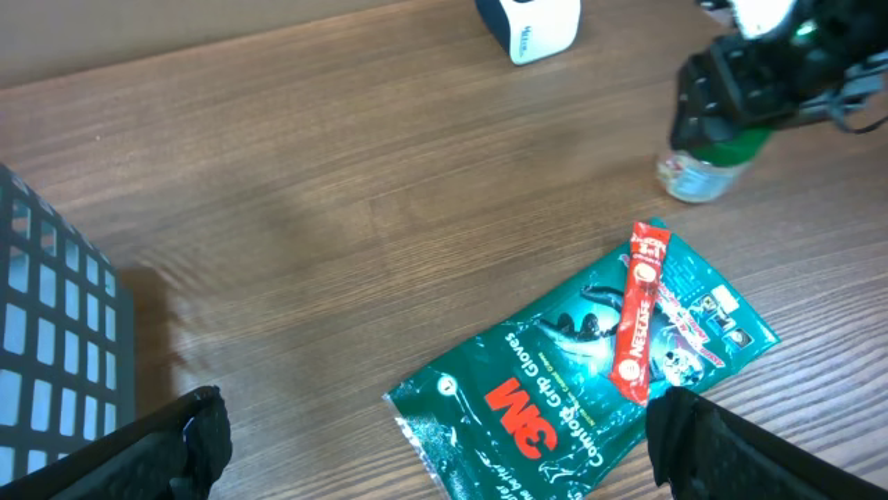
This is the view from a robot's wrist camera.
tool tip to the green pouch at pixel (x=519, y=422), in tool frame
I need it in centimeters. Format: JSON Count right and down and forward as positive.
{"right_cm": 5.5, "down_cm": 18.5, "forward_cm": 16.9}
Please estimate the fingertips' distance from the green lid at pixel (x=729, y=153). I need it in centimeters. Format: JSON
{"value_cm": 37.6}
